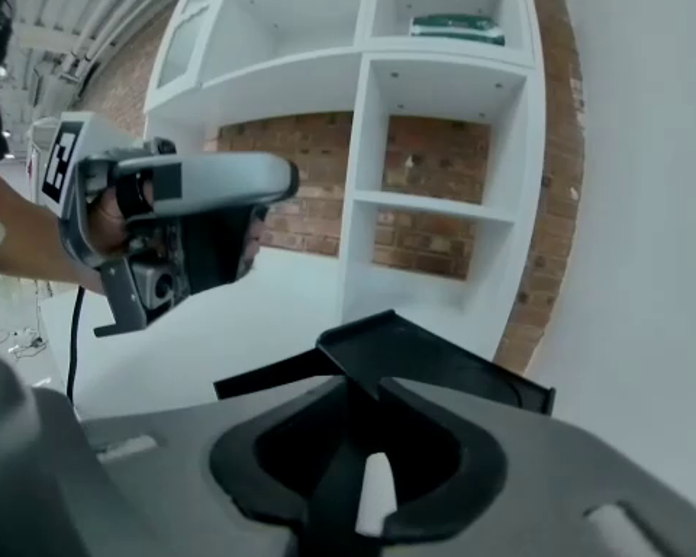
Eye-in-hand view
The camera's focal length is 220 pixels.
Report the depth value at point (521, 314).

0.596 metres.

Pick the nearer of the box at (457, 369) and the brick wall at (424, 244).

The box.

is point (557, 182) more distant from the lens than point (189, 253)
(Y/N)

Y.

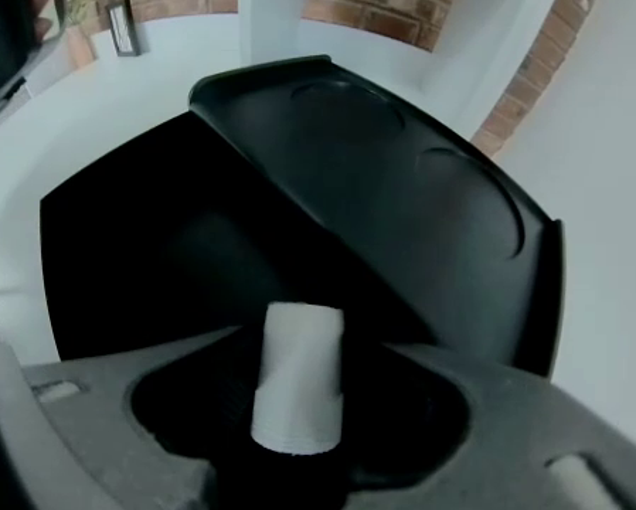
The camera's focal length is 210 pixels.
Report the depth value at the small white tapered cylinder at (298, 387).

0.085 metres.

Pick the nearer of point (361, 37) and point (278, 378).

Point (278, 378).

is point (417, 64) more distant from the lens than point (271, 320)
(Y/N)

Y.

